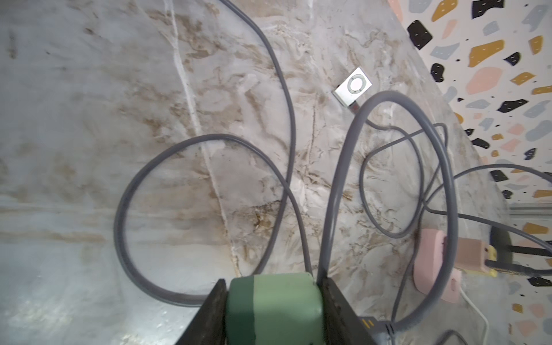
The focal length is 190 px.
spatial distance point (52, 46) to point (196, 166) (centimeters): 12
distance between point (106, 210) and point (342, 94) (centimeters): 27
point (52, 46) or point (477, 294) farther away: point (477, 294)
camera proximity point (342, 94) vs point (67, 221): point (67, 221)
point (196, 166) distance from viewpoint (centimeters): 17
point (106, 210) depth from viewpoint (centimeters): 13
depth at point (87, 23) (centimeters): 14
